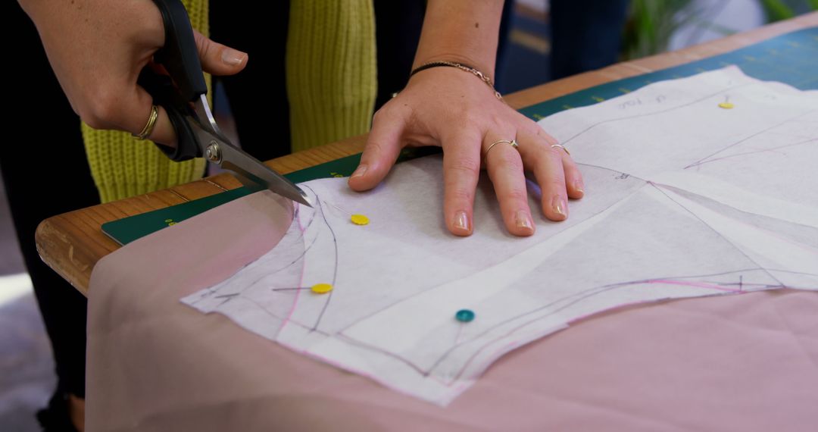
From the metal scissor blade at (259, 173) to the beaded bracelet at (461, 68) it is 0.178 metres.
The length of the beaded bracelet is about 0.063 metres.
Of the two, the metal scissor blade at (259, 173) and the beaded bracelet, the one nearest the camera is the metal scissor blade.
